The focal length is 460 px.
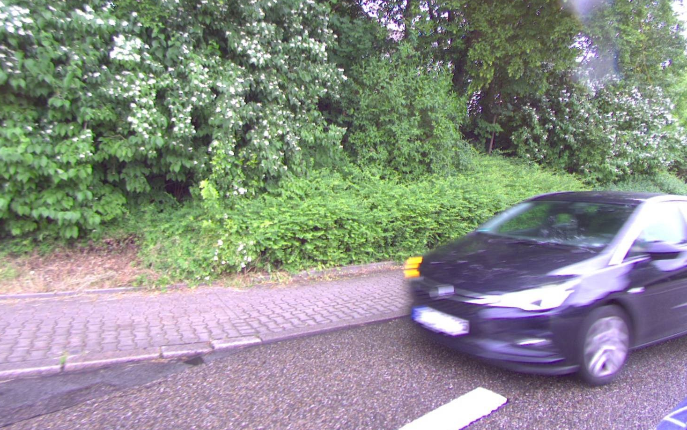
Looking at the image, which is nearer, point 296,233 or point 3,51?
point 3,51

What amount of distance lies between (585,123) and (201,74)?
10817 mm

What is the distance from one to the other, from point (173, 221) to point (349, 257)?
8.96ft

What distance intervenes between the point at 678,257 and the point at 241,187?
5207 millimetres

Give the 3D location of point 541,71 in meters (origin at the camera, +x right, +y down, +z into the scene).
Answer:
(4.75, -3.35, 11.49)

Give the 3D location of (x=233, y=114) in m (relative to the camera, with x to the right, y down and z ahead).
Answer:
(-1.53, -1.34, 6.28)

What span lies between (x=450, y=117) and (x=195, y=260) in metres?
6.04

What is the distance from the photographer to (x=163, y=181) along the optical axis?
23.7 feet

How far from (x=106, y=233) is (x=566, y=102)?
11801 millimetres

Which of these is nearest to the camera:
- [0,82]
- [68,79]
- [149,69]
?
[0,82]

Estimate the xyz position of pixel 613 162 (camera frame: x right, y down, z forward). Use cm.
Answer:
(699, -134, 1266)

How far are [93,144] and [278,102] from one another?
2832 millimetres

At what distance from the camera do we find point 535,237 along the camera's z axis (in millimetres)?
4552

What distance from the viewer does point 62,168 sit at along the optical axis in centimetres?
563

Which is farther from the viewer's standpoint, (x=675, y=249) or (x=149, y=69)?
(x=149, y=69)

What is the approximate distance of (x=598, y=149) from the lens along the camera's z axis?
41.1 ft

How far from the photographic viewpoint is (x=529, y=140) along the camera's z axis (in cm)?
1304

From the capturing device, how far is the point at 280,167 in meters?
7.13

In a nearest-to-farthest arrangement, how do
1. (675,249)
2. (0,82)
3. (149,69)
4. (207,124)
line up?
(675,249) < (0,82) < (149,69) < (207,124)

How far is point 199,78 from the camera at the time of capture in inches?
230

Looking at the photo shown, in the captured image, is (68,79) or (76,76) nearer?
(68,79)

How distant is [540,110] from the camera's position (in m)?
13.4

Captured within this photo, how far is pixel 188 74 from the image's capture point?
5961 mm
